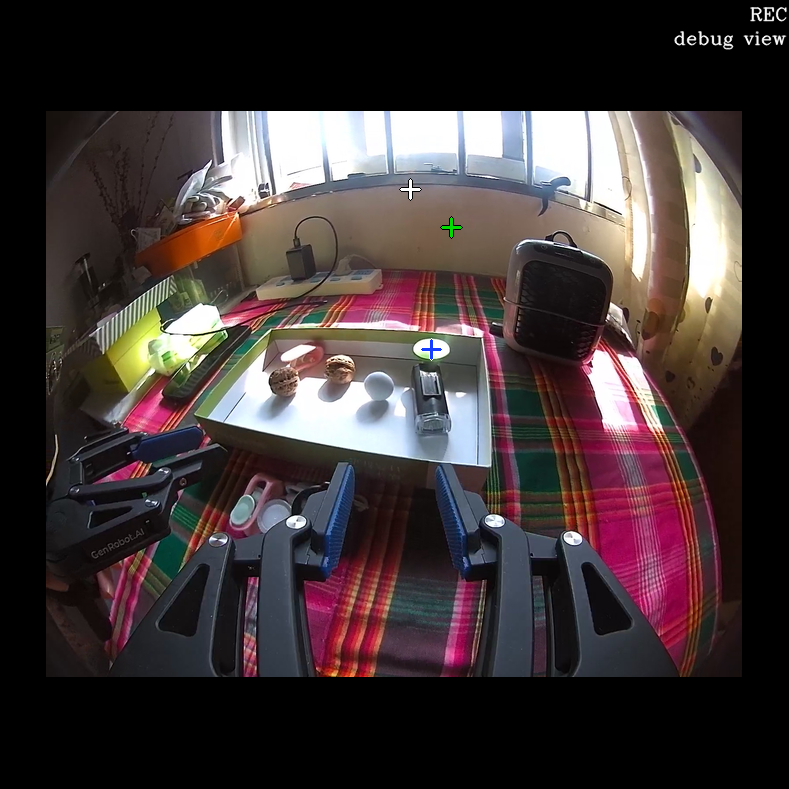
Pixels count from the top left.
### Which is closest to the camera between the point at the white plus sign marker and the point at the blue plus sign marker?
the point at the blue plus sign marker

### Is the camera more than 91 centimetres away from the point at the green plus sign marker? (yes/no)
no

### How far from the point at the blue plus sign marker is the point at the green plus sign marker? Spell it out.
thirty-seven centimetres

